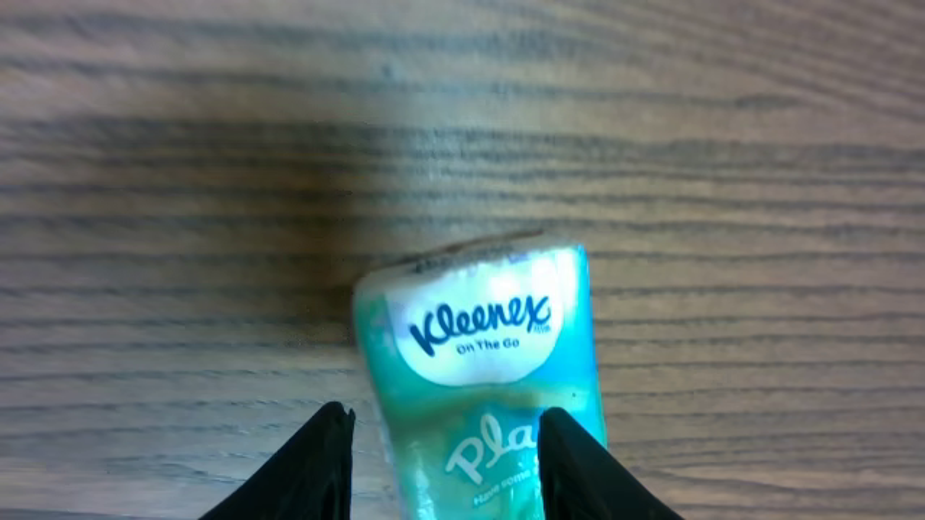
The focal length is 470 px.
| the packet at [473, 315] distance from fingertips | 2.7cm |
